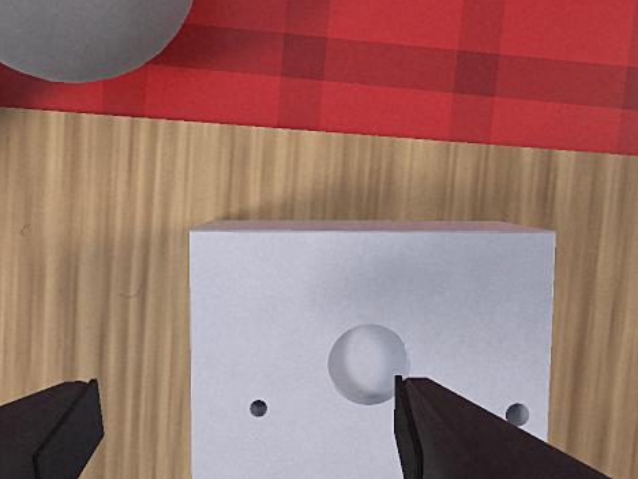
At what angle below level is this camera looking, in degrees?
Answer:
84 deg.
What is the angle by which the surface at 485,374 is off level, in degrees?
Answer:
0 deg.
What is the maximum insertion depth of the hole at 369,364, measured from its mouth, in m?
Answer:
0.004m.
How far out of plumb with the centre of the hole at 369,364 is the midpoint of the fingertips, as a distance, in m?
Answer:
0.028m.
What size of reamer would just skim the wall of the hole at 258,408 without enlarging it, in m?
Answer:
0.004m.
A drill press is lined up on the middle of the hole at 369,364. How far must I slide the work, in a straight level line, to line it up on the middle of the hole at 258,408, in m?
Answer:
0.029m.
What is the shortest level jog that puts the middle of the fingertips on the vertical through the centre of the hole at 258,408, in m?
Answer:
0.018m.
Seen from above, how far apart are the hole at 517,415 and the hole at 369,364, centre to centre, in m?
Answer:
0.040m.
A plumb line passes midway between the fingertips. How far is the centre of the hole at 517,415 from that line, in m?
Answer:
0.068m.
